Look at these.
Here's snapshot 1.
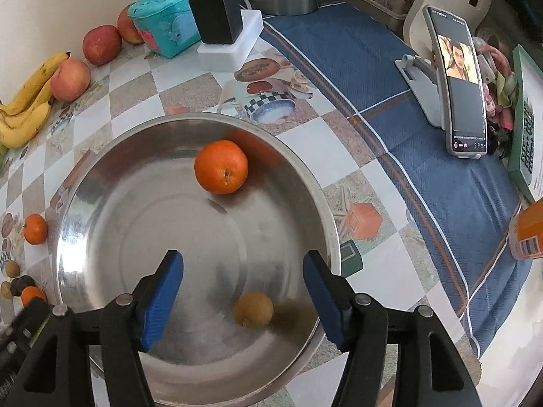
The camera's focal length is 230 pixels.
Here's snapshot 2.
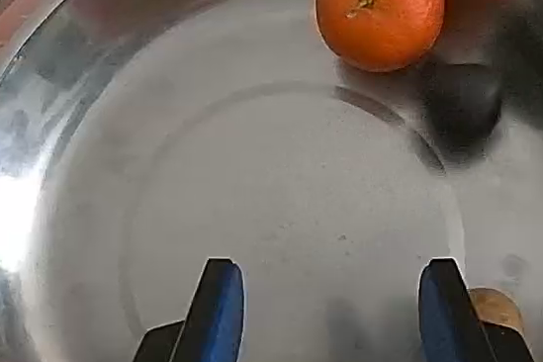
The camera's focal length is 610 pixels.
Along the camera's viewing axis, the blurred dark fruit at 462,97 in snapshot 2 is 178 millimetres out.
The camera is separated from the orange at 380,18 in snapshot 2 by 172 millimetres.
